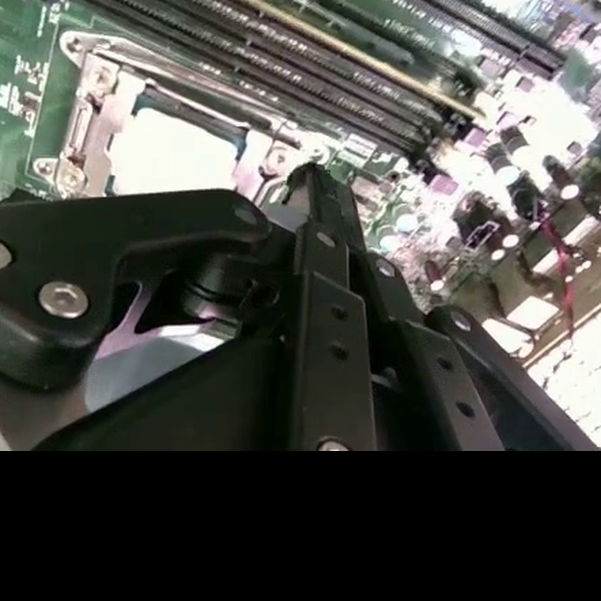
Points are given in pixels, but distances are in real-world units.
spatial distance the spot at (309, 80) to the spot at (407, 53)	4 cm
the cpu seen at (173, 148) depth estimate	20 cm
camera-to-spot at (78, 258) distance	8 cm
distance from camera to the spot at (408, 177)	22 cm
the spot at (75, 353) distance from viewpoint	7 cm
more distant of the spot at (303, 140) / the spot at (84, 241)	The spot at (303, 140)
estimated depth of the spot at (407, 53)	17 cm
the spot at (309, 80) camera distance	19 cm
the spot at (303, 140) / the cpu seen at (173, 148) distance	5 cm
